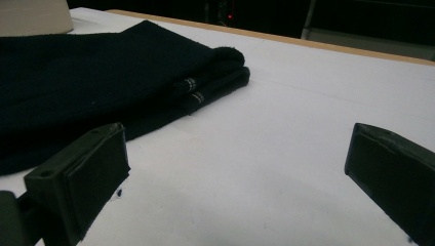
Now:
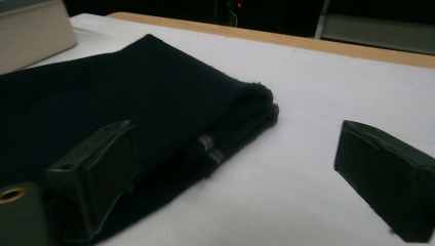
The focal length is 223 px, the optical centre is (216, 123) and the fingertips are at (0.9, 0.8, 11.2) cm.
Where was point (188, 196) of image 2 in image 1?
[176, 124]
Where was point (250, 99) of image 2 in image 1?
[226, 60]
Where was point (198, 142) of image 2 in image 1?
[185, 81]
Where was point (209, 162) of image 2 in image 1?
[193, 99]
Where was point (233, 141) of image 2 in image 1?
[213, 87]
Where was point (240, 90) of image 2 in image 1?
[219, 49]
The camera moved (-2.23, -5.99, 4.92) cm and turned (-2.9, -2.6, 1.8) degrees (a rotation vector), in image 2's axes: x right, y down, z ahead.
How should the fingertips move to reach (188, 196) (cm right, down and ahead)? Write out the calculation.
Match in image 1: (176, 124)
Lens distortion: small
Corrected for the turn = (176, 124) rotated by (2.9, 2.6, -1.8) degrees = (186, 114)
Disparity in y = 114 - 196 = -82 px
Pixels from centre = 114 - 123 = -9 px
Depth = (focal length * move down - pixels from centre * move ahead) / disparity = (223 * (-5.99) - (-9) * 4.92) / (-82) = (-1335.77 - (-44.28)) / (-82) = -1291.49 / (-82) = 15.7 cm
Right of the camera = (x - centre x) * depth / focal length = (188 - 216) * 15.7 / 223 = -2.0 cm
Down from the camera = (y - centre y) * depth / focal length = (196 - 123) * 15.7 / 223 = 5.1 cm
Offset = (right, down, depth) - fingertips = (-2.0, 5.1, 15.7) - (0.9, 0.8, 11.2) = (-2.9, 4.3, 4.5) cm
Would closing now pinch that exact spot? no
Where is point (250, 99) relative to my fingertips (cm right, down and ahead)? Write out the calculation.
Match in image 1: (226, 60)
Lens distortion: small
Corrected for the turn = (226, 60) rotated by (2.9, 2.6, -1.8) degrees = (234, 47)
Disparity in y = 47 - 99 = -52 px
Pixels from centre = 47 - 123 = -76 px
Depth = (focal length * move down - pixels from centre * move ahead) / disparity = (223 * (-5.99) - (-76) * 4.92) / (-52) = (-1335.77 - (-373.92)) / (-52) = -961.85 / (-52) = 18.5 cm
Right of the camera = (x - centre x) * depth / focal length = (250 - 216) * 18.5 / 223 = 2.8 cm
Down from the camera = (y - centre y) * depth / focal length = (99 - 123) * 18.5 / 223 = -2.0 cm
Offset = (right, down, depth) - fingertips = (2.8, -2.0, 18.5) - (0.9, 0.8, 11.2) = (1.9, -2.8, 7.3) cm
Would closing now pinch that exact spot? no
